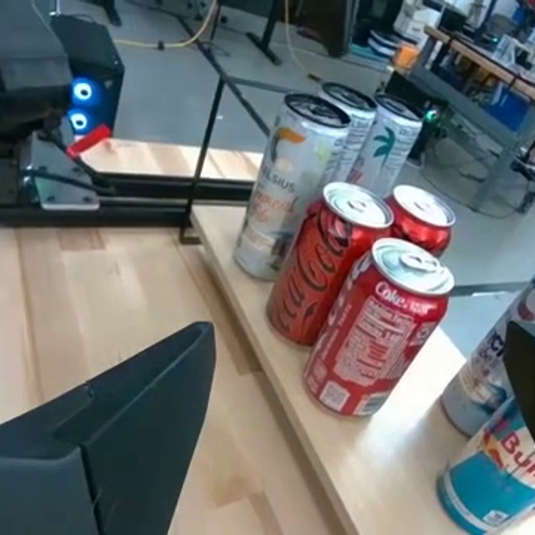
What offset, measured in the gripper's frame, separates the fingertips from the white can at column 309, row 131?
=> 0.9 inches left, 0.8 inches up and 10.9 inches forward, gripper frame.
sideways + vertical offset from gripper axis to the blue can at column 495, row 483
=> The in-plane displacement from the gripper axis to the blue can at column 495, row 483 amounts to 3.6 inches right and 6.7 inches down.
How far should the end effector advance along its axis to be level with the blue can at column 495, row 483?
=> I'd say 5.0 inches.
